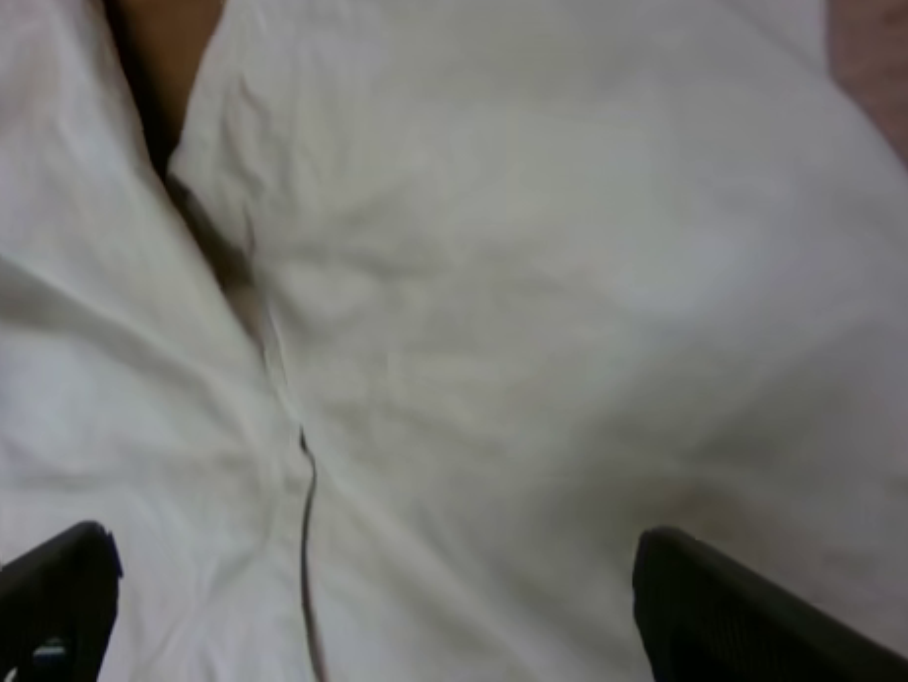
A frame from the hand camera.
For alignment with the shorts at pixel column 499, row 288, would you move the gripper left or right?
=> right
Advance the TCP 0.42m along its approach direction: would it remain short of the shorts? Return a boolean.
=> false
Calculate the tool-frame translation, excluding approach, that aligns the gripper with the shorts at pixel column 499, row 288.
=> 0.050m right, 0.025m down
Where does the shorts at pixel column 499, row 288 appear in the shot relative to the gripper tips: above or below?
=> above
